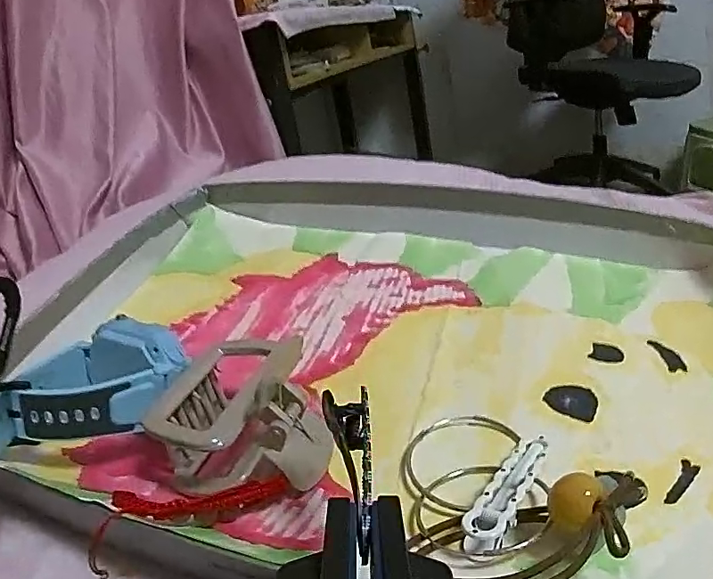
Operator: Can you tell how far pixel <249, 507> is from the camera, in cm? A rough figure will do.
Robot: 16 cm
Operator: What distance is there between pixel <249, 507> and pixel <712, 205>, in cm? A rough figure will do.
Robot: 42 cm
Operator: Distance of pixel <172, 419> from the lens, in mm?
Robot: 167 mm
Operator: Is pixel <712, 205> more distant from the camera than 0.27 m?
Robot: Yes
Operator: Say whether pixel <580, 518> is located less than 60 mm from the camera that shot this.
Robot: No
